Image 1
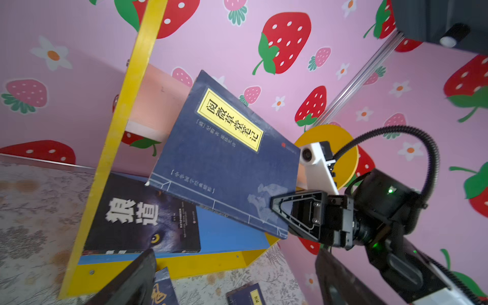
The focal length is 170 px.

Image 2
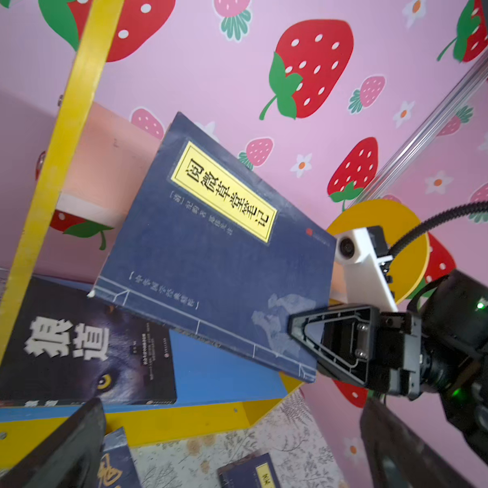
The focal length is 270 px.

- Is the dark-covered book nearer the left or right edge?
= left
